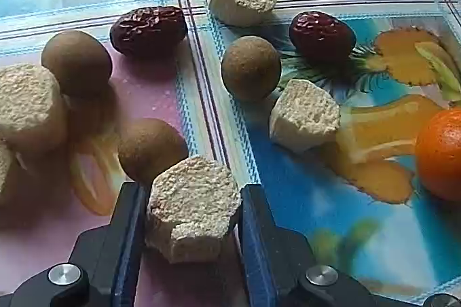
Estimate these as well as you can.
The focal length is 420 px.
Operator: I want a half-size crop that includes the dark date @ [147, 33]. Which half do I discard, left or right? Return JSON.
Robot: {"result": "right"}
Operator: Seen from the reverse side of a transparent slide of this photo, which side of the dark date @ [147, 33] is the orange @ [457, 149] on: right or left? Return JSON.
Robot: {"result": "left"}
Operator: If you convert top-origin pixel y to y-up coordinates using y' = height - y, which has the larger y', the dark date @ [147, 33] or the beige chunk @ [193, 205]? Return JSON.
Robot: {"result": "the dark date"}
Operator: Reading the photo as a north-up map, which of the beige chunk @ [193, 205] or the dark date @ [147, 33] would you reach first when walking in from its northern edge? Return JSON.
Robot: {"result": "the dark date"}
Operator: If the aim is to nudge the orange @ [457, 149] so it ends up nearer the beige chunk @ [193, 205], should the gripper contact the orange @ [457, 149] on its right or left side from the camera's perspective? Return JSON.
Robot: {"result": "right"}
